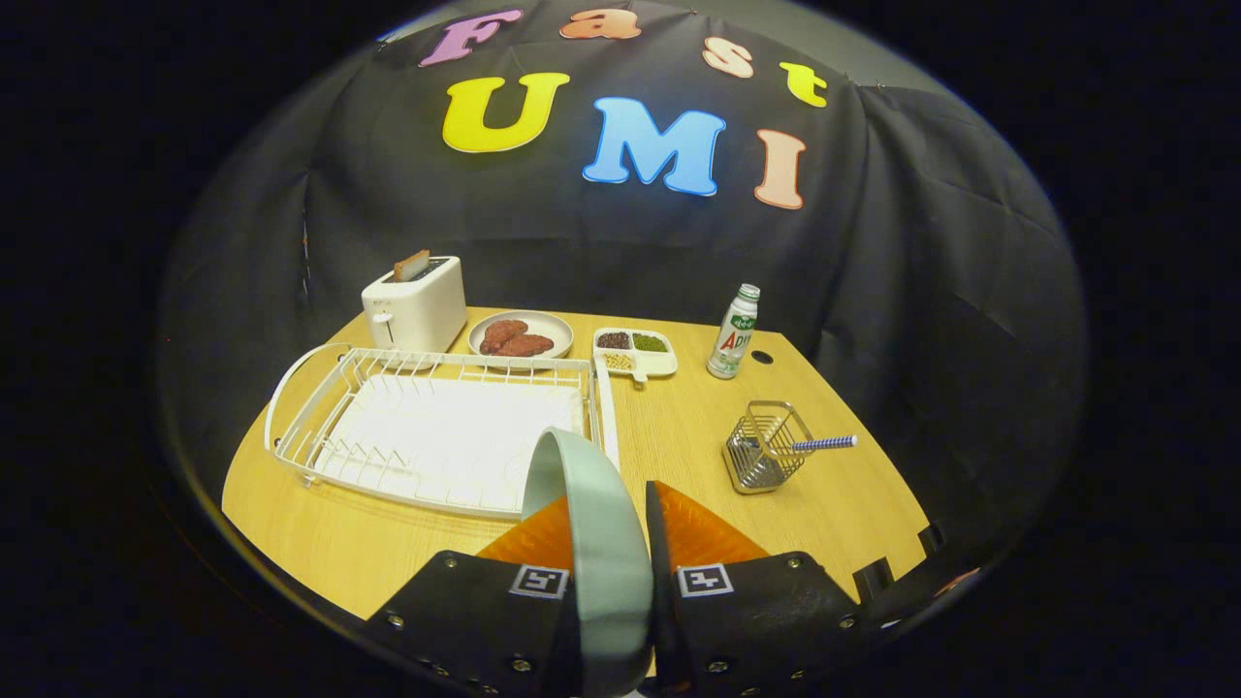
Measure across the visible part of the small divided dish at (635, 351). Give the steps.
Real size: about 15.6 cm
Edge pixels: (593, 352), (675, 359)
Size in the image = sqrt((675 - 593)^2 + (359 - 352)^2) = 82 px
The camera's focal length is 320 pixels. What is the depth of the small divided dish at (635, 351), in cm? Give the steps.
Distance from the camera = focal length * real size / size in the image = 320 * 15.6 / 82 = 60.9 cm
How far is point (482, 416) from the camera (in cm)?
41.0
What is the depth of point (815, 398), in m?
0.567
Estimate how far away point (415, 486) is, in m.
0.282
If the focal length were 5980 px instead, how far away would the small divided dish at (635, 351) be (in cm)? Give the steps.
Distance from the camera = focal length * real size / size in the image = 5980 * 15.6 / 82 = 1137.7 cm
